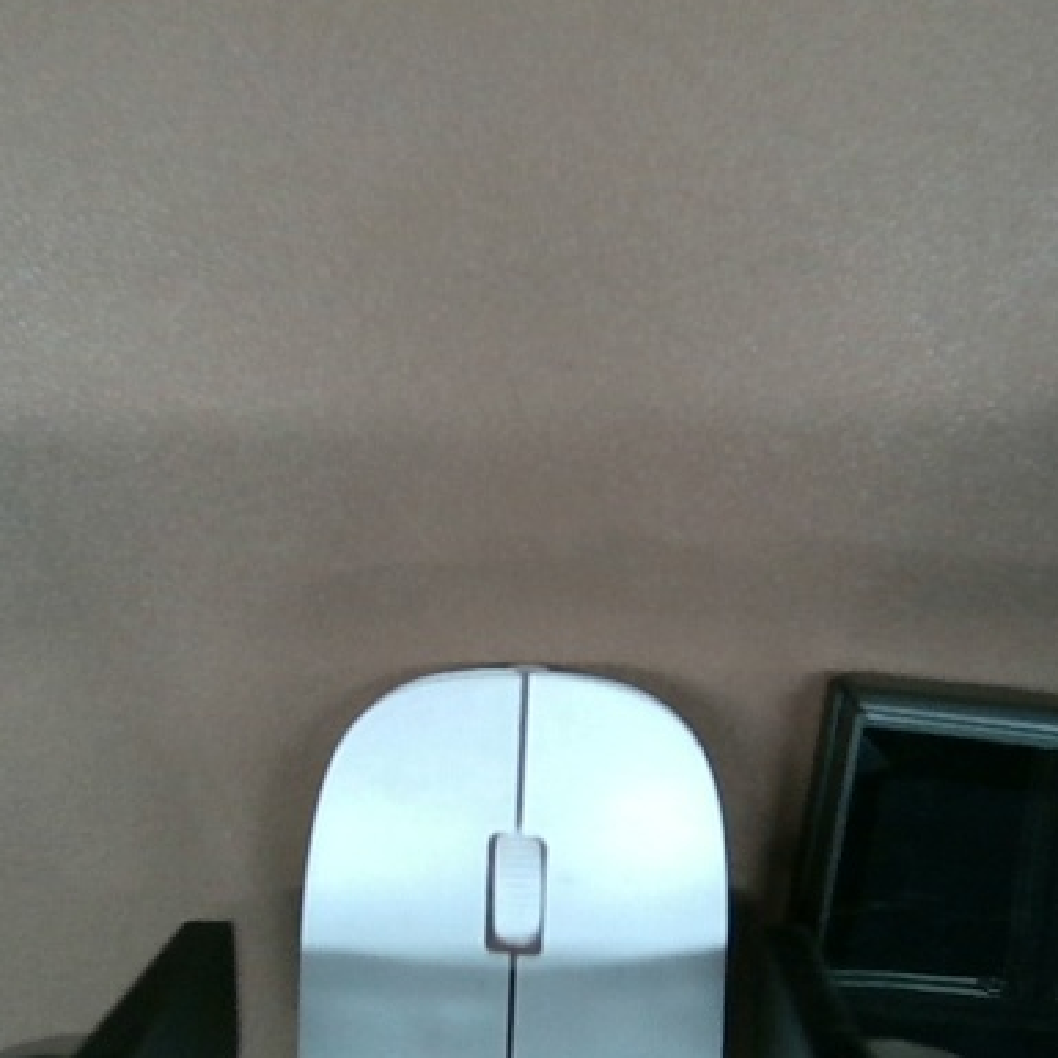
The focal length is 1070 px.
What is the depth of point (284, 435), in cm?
14.5
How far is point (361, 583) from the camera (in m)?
0.15
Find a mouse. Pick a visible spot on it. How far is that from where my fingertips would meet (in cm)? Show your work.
Where the fingertips would meet: at (491, 999), depth: about 16.4 cm
Mouse: at (515, 908), depth: about 13.7 cm
Forward = object depth - fingertip depth = 13.7 - 16.4 = -2.7 cm
Right of the fingertips: about 0.5 cm
Down from the fingertips: about -2.2 cm
Total distance = sqrt(forward^2 + right^2 + down^2) = sqrt((-2.7)^2 + 0.5^2 + (-2.2)^2) = 3.5 cm
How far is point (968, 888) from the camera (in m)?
0.14
